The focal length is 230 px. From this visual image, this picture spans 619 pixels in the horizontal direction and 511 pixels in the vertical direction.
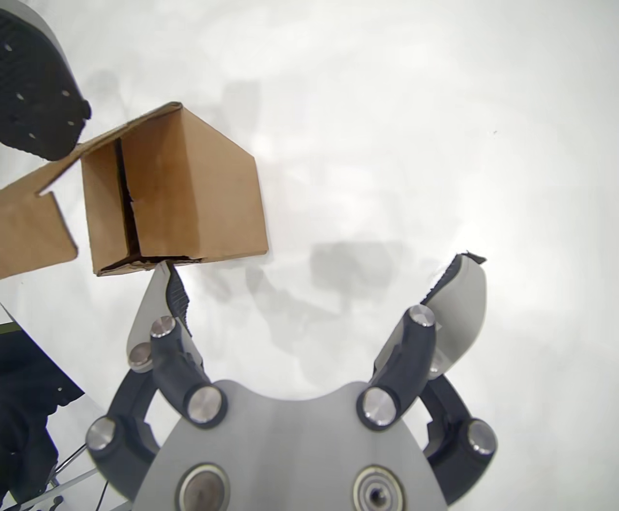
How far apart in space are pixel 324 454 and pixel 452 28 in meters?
0.249

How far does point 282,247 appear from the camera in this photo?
0.195 meters

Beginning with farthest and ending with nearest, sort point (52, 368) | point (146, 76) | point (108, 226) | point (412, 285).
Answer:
1. point (52, 368)
2. point (146, 76)
3. point (412, 285)
4. point (108, 226)

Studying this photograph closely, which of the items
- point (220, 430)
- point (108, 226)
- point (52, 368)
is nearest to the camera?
point (220, 430)

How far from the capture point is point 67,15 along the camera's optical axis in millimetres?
262

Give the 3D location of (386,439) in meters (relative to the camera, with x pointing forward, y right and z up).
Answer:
(0.055, 0.022, -0.046)

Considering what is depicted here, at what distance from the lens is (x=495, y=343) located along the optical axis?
0.154 metres

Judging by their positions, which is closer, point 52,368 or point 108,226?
point 108,226

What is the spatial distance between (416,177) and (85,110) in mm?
188

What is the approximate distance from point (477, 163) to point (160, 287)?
0.668ft

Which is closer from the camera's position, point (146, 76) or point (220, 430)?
point (220, 430)

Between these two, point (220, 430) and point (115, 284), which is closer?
point (220, 430)

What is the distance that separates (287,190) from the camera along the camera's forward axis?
19.2 cm

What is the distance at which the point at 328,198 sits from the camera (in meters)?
0.183

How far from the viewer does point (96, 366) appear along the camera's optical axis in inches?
10.43

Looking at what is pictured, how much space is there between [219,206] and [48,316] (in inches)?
13.08

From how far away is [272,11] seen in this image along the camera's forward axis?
18.6 centimetres

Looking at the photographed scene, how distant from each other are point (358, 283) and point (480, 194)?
10.5 cm

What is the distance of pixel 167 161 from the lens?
0.121 metres

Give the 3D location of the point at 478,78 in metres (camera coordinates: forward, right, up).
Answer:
(0.148, 0.124, 0.119)

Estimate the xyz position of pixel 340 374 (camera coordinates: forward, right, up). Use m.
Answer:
(0.185, 0.033, -0.099)

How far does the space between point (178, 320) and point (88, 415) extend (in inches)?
62.27

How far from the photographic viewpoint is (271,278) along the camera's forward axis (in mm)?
199
